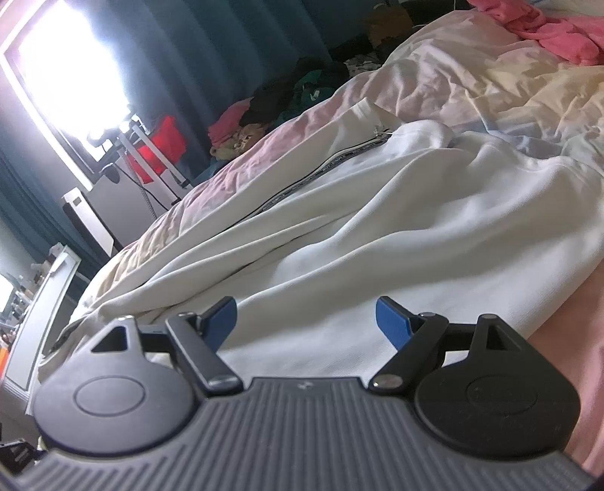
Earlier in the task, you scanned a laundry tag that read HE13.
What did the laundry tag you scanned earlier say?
It read HE13.
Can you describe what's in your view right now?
My open gripper is in front of a bed with a white zipped garment spread over pastel bedding, with piled clothes, blue curtains and a bright window behind.
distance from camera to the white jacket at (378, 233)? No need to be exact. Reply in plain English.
I'd say 0.26 m.
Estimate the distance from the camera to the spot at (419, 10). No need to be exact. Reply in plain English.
The spot at (419, 10) sits about 1.01 m away.
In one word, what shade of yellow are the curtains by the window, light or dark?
Blue
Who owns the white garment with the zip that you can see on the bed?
Can't tell from the photo.
